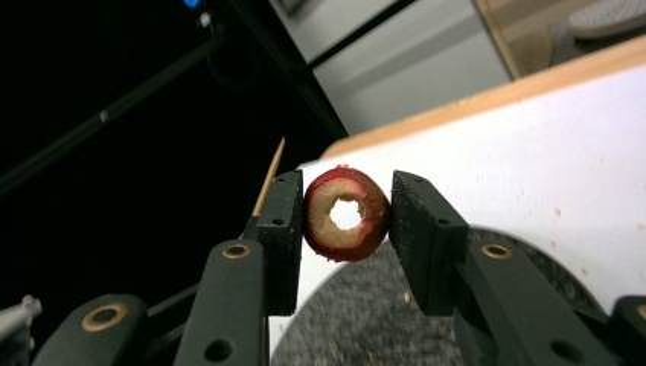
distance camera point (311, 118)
approximately 151.1 cm

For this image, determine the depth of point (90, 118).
approximately 111.8 cm

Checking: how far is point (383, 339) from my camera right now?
approximately 21.5 cm

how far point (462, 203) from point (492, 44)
approximately 124.3 cm

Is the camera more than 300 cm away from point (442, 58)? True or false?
false

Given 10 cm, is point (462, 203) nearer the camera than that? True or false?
false

